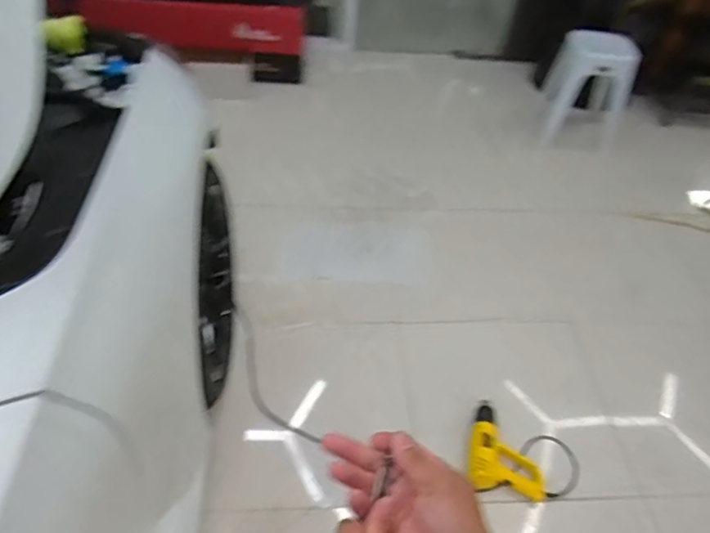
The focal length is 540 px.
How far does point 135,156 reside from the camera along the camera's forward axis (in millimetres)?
929

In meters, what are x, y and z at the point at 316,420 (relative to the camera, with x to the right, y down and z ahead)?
(-0.120, 0.475, 1.648)

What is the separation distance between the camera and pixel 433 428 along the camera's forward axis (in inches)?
63.81

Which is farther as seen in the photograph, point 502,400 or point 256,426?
point 502,400

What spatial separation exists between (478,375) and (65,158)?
1.311 metres

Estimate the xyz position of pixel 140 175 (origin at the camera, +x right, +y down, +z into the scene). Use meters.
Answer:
(-0.365, -0.155, 0.909)

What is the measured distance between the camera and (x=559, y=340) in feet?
6.393

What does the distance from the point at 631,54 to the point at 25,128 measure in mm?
2591

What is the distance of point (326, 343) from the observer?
171.7 cm

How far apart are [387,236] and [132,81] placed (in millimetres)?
1022

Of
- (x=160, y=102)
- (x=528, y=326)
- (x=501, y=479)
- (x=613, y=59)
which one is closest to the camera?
(x=160, y=102)

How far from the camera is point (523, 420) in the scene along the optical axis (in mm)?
1660

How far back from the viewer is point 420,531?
14.43 inches

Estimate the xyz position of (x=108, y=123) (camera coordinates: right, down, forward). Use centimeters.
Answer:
(-46.3, -26.9, 100.4)

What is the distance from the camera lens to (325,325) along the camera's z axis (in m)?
1.775

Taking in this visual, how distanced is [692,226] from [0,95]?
8.657ft

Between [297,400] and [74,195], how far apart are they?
1086 mm

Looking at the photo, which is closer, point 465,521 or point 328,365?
point 465,521

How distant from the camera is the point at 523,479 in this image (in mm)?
1410

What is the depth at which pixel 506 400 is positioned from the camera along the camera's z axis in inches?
67.65

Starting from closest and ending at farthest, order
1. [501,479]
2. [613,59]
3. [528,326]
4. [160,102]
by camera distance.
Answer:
[160,102] < [501,479] < [528,326] < [613,59]

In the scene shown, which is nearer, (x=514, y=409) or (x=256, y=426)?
(x=256, y=426)

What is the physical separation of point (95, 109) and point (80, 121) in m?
0.053
